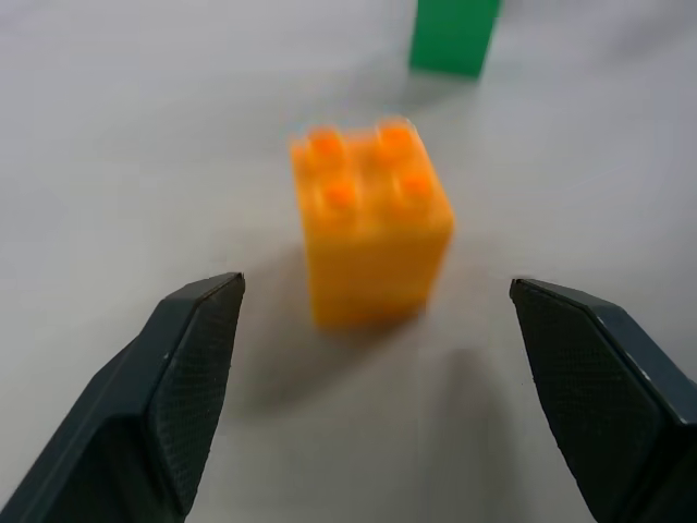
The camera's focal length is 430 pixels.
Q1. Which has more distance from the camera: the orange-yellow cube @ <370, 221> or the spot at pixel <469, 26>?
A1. spot at pixel <469, 26>

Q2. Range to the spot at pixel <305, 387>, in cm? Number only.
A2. 10.3

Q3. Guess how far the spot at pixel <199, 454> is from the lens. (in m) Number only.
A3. 0.071

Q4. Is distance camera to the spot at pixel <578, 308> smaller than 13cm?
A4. Yes

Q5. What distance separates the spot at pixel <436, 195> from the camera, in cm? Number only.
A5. 9.2

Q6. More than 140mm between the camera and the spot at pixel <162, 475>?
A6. No

